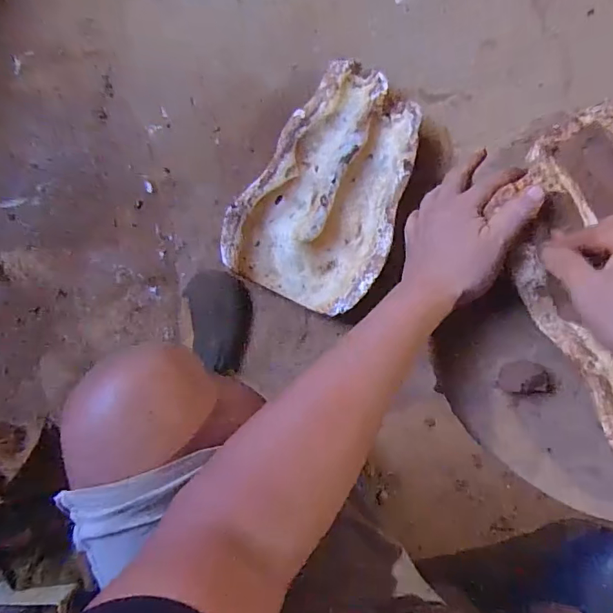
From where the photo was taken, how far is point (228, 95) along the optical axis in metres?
0.759

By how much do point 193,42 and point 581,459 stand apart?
0.801 m

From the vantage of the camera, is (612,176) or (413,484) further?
(413,484)

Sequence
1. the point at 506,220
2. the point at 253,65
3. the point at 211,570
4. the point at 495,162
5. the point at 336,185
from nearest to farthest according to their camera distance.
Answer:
the point at 211,570
the point at 506,220
the point at 495,162
the point at 336,185
the point at 253,65

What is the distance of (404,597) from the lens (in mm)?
428

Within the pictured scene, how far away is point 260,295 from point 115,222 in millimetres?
264

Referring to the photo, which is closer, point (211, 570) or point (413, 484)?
point (211, 570)

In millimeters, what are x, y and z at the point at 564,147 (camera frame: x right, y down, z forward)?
(229, -141, 406)

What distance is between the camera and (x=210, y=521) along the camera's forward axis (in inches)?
10.63

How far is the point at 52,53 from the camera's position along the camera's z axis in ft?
2.438

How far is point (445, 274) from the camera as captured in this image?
1.227ft

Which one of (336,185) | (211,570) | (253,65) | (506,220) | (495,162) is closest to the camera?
(211,570)

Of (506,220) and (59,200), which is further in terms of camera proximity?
(59,200)

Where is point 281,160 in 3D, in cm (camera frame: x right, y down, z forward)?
(-3.8, -21.8, 68.6)

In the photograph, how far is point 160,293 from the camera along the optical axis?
73.1 cm

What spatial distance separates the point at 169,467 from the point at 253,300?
0.431 metres

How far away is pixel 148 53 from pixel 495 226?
65.7 cm

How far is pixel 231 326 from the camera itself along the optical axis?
710 mm

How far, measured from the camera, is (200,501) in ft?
0.920

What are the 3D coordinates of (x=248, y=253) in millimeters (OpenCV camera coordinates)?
(-88, -79, 687)

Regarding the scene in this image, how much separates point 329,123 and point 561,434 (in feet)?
1.695

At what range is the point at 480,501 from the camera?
0.687m

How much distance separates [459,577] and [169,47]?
93.9cm
